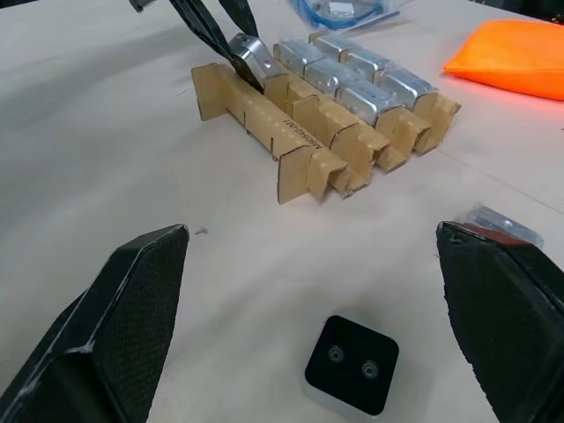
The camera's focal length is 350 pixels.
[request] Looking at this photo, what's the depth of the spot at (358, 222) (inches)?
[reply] around 10.1 inches
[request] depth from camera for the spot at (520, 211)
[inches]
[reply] around 10.4 inches
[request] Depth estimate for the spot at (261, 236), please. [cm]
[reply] around 24.8 centimetres
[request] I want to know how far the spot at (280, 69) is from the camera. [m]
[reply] around 0.329 metres
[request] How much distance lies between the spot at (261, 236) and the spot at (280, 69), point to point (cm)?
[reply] around 17.3 centimetres
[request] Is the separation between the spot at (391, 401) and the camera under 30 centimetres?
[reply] yes
